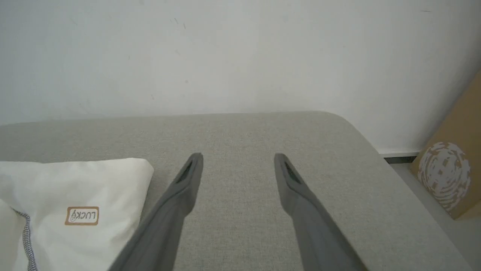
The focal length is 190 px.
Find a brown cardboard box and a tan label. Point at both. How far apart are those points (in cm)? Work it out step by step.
Brown cardboard box: at (446, 164), depth ≈ 57.9 cm
Tan label: at (82, 215), depth ≈ 22.4 cm
Gap in the image plane ≈ 88.2 cm
Depth gap = 57.9 - 22.4 = 35.5 cm
Straight-line distance = √(gap in the image plane² + depth gap²) = √(88.2² + 35.5²) = 95.1 cm
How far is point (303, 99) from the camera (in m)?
0.64
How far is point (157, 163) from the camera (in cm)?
32.8
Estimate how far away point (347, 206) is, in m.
0.26
